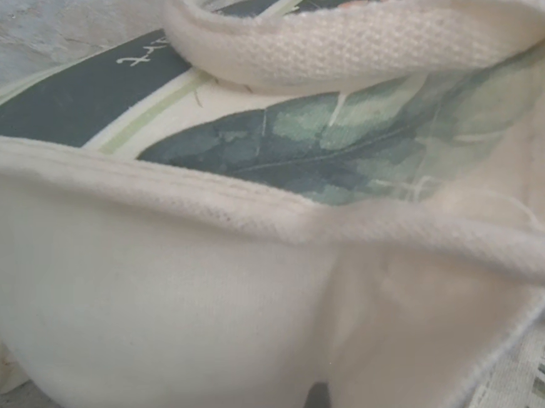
Q: How far is point (x=83, y=277) from me, looking through this camera?
A: 4.9 in
Q: How far is point (x=15, y=223) from me, looking through this camera?
A: 5.2 in
Q: How far is point (x=136, y=170) from me, looking through this camera?
A: 4.1 in
Q: How far is point (x=417, y=100) from me, looking through this camera?
A: 3.6 in
